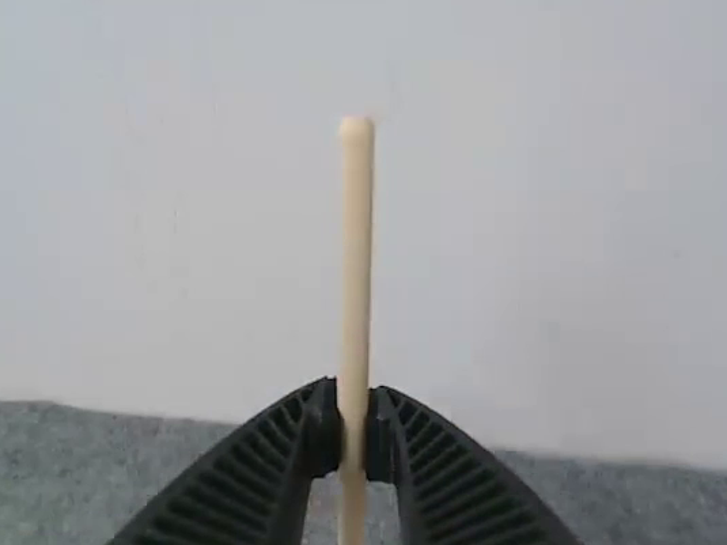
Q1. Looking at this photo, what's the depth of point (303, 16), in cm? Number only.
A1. 27.4

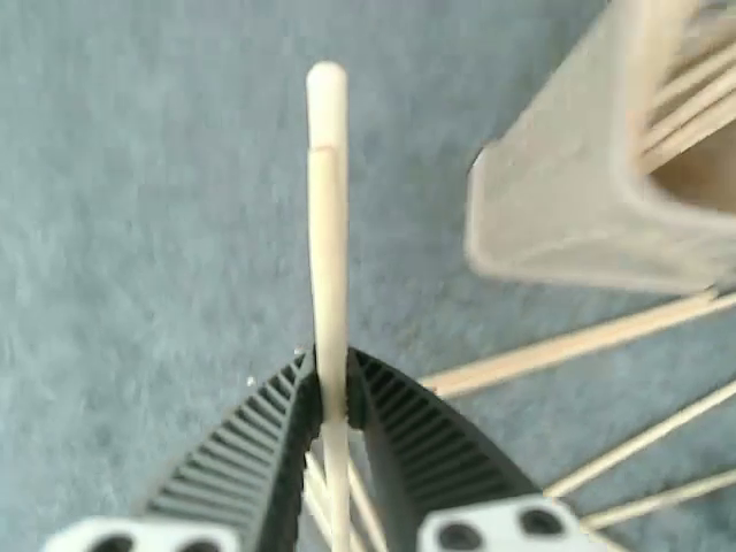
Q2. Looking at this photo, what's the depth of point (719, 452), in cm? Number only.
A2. 28.8

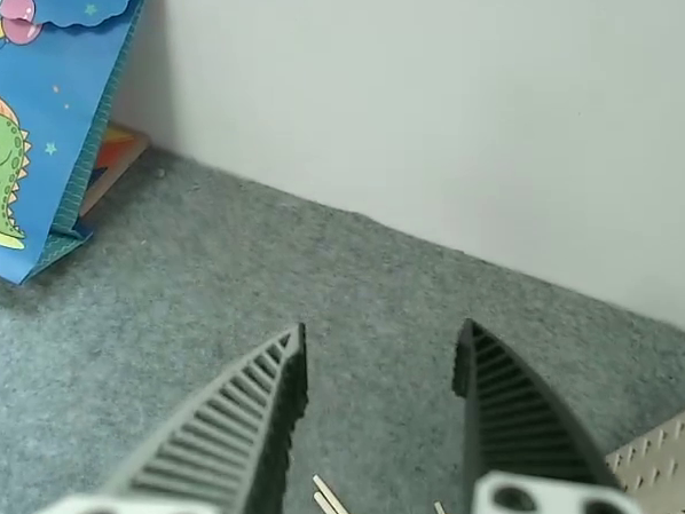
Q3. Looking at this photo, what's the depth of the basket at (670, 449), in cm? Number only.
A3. 30.8

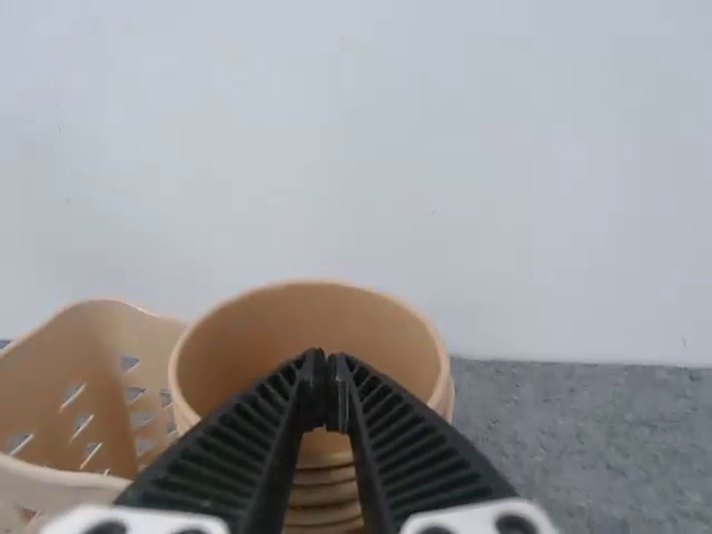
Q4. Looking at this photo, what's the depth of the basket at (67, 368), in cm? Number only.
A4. 18.8

